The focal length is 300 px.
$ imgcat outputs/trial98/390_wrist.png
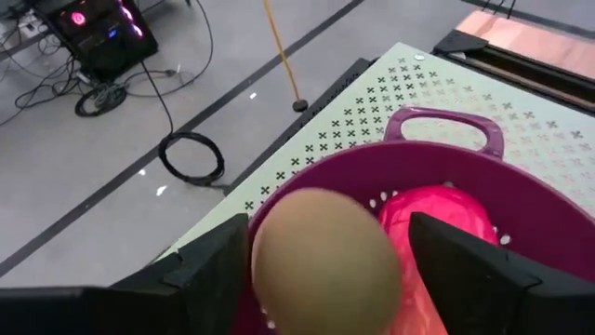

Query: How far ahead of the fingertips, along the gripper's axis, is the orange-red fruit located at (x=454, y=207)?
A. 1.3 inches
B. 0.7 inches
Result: B. 0.7 inches
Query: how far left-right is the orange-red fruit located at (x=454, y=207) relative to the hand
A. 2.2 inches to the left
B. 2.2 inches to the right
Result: B. 2.2 inches to the right
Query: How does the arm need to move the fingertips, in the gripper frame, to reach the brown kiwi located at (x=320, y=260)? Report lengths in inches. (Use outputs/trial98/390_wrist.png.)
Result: 0.1 inches to the left; 0.2 inches down; 0.6 inches back.
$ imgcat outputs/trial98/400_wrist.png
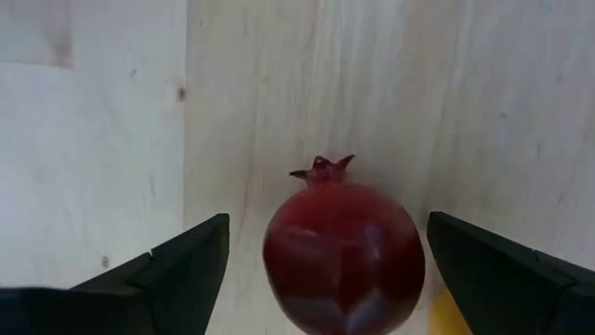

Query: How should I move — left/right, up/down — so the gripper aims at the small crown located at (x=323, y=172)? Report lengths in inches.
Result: 0.1 inches to the left; 0.8 inches up.
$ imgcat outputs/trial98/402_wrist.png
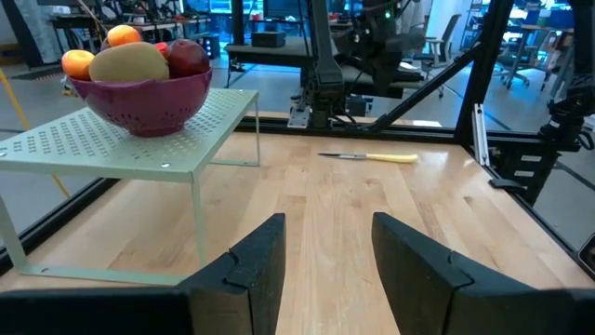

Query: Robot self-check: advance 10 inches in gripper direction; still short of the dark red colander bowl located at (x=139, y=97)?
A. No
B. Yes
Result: A. No
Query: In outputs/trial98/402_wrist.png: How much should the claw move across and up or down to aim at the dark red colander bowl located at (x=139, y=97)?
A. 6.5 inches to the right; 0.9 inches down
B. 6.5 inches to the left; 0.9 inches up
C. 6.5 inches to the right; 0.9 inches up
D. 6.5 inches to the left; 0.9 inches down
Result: B. 6.5 inches to the left; 0.9 inches up
